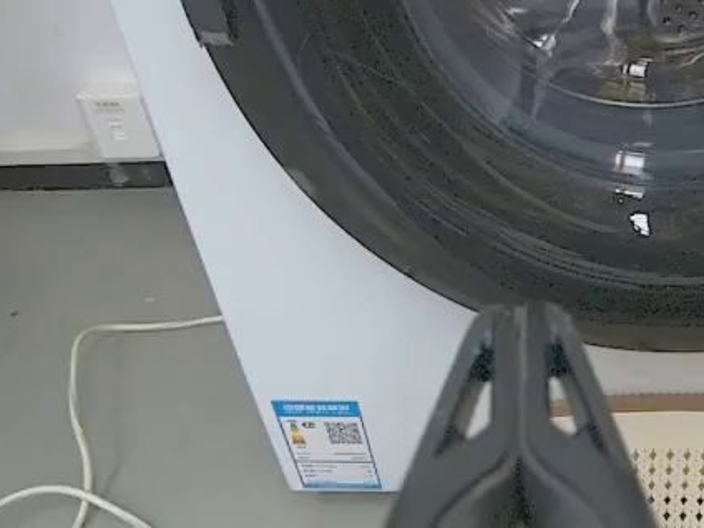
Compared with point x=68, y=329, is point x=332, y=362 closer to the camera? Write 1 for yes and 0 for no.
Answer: 1
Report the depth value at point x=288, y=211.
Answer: 53.1 centimetres.
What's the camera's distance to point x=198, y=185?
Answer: About 53.3 centimetres.
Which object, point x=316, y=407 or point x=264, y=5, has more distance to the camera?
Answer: It would be point x=316, y=407.
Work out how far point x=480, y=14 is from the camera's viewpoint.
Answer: 45.5 centimetres or so.
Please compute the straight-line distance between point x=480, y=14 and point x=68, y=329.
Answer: Roughly 74.1 centimetres.
